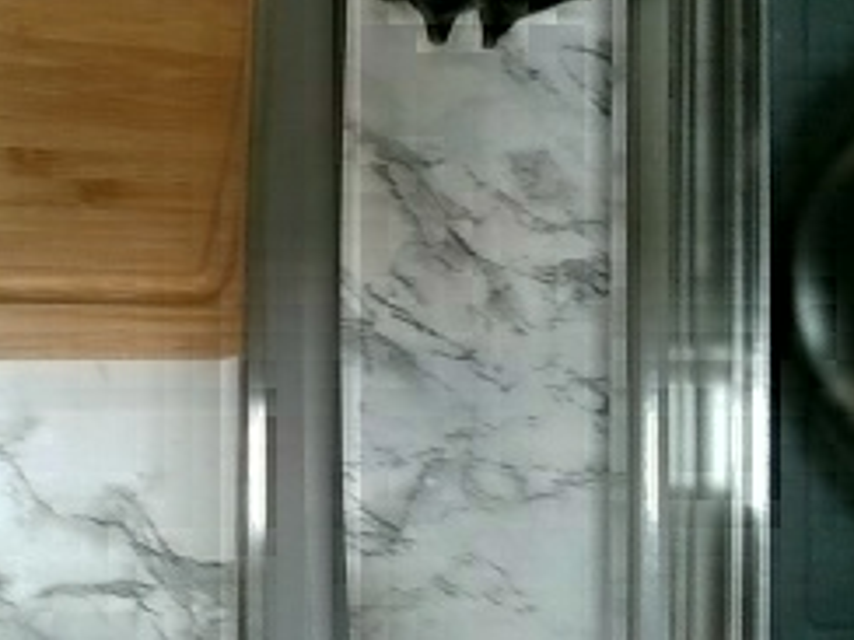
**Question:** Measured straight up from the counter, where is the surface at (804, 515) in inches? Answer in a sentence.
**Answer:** Its height is 1.6 inches.

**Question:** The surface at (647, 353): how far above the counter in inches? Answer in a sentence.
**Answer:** Its height is 0.9 inches.

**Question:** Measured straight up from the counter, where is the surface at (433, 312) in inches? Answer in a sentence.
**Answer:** It's 0.0 inches up.

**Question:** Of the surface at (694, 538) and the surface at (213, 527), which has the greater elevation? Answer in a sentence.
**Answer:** It's the surface at (694, 538).

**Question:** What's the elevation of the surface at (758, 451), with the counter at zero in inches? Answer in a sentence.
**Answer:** It's 2.0 inches up.

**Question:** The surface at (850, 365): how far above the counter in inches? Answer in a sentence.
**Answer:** It's 2.9 inches up.

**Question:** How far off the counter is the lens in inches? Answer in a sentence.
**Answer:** It's 11.8 inches up.

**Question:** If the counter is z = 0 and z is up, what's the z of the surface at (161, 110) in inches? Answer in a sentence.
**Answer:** It's 0.8 inches up.

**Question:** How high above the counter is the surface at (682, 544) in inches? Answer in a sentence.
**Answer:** It's 1.3 inches up.

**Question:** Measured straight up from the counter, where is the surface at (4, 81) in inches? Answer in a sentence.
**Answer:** It's 0.8 inches up.

